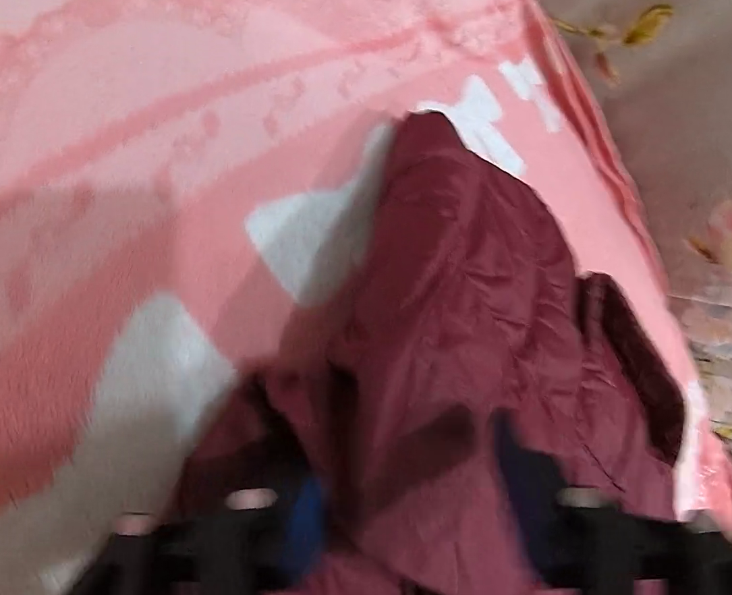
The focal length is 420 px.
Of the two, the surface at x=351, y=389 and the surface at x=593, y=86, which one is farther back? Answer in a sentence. Of the surface at x=351, y=389 and the surface at x=593, y=86, the one farther from the camera is the surface at x=593, y=86.
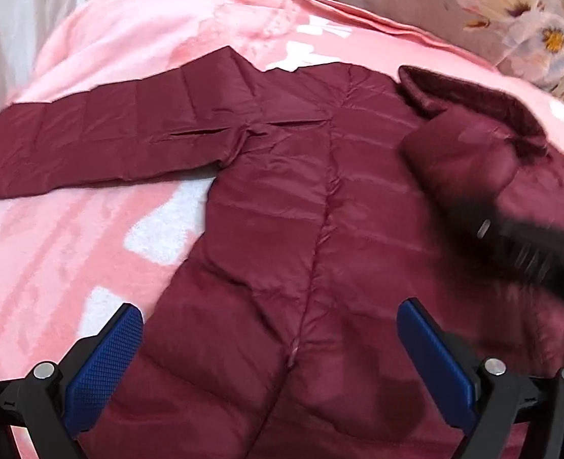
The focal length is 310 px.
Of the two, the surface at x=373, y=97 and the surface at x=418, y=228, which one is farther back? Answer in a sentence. Of the surface at x=373, y=97 and the surface at x=418, y=228, the one farther from the camera is the surface at x=373, y=97.
